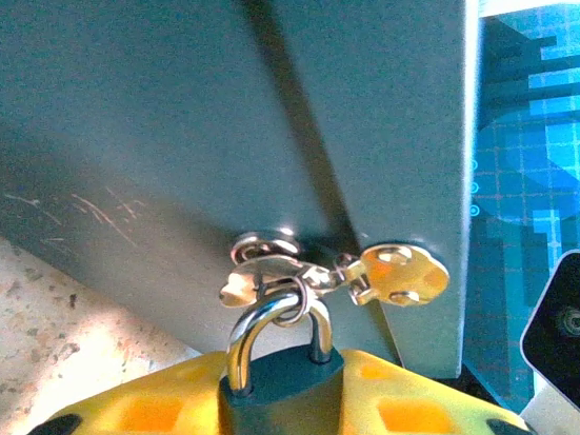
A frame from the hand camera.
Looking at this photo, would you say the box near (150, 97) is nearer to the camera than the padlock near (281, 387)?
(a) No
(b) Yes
b
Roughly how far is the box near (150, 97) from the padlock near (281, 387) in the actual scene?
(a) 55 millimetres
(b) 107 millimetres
a
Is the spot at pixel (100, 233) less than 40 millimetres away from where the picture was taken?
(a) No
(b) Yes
a
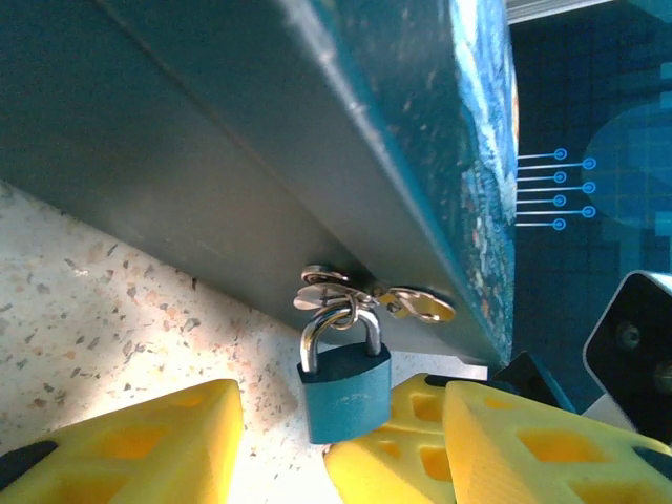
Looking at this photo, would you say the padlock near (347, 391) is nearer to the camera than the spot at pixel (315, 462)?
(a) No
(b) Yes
b
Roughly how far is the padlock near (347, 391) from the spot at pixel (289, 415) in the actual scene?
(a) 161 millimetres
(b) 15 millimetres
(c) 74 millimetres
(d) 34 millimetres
c
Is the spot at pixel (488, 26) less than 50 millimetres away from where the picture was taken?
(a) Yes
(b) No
b
